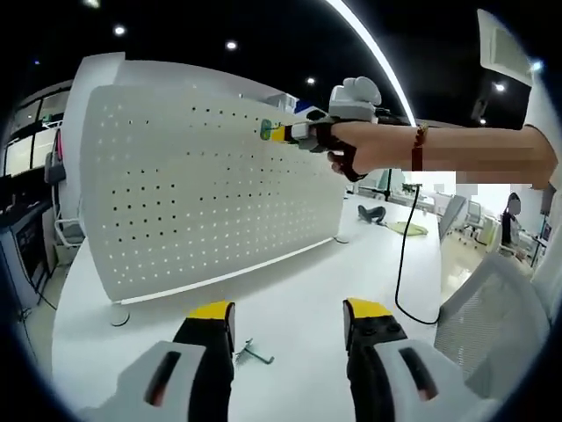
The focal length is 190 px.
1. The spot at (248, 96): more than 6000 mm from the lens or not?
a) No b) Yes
a
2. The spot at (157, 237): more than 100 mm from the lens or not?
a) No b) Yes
b
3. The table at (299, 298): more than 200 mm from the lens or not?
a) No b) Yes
b
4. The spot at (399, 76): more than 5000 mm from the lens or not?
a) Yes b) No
b
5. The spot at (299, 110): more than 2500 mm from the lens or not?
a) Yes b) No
a
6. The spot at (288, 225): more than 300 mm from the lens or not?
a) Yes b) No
a
